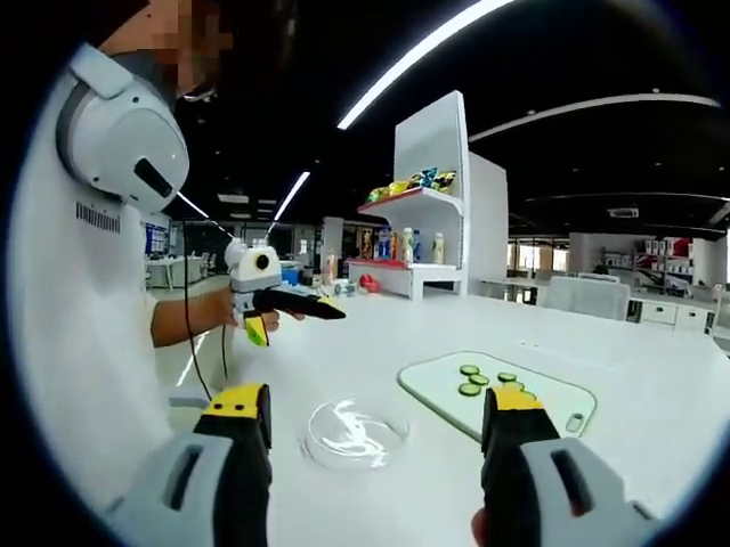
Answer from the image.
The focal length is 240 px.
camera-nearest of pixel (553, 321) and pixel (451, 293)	pixel (553, 321)
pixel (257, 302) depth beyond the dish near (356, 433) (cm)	10.0
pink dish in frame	Nope.
